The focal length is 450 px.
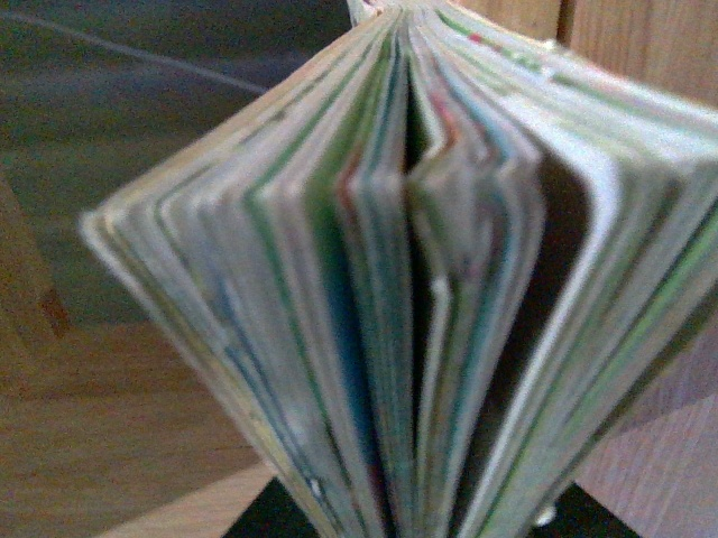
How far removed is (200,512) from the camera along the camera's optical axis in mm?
281

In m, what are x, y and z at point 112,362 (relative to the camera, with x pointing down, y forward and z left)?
(0.087, 0.436, 0.242)

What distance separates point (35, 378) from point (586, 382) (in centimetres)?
49.5

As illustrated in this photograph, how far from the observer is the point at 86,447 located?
13.17 inches

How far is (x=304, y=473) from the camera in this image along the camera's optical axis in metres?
0.066

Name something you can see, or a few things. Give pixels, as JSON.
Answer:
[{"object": "floppy white-and-blue paperback", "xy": [381, 281]}]

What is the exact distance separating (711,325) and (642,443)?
0.150ft

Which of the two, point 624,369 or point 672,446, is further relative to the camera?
point 672,446

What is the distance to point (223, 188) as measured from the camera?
5.3 cm

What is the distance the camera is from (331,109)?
72mm

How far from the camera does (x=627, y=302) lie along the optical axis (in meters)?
0.058

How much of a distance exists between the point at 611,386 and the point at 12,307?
0.507 metres

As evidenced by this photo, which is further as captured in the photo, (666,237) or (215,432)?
(215,432)

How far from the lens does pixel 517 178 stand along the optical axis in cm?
5.1

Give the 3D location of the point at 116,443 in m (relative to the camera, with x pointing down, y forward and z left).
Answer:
(0.129, 0.338, 0.186)

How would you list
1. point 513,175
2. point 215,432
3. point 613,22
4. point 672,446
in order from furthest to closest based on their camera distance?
point 215,432
point 672,446
point 613,22
point 513,175

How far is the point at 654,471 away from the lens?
14.6 centimetres

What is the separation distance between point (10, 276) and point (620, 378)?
506 mm
